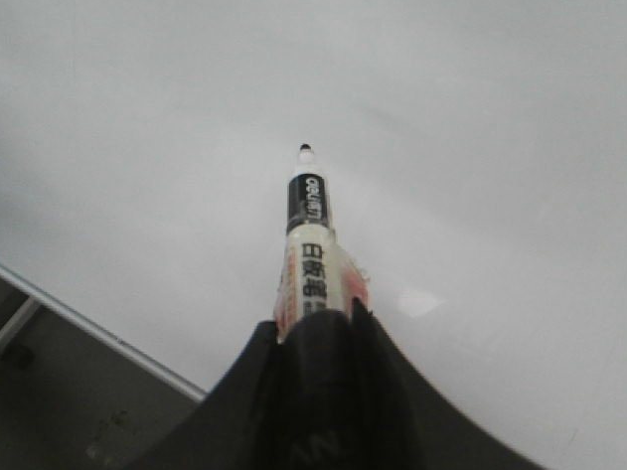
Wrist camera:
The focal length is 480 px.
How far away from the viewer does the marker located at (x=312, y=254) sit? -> ~13.3 cm.
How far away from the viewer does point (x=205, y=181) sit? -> ~35.1 cm.
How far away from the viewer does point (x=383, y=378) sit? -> ~8.6 cm.
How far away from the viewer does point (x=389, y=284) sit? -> ~29.7 cm.
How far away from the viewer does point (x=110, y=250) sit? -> ~43.9 cm.
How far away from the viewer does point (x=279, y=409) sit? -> ~7.7 cm.
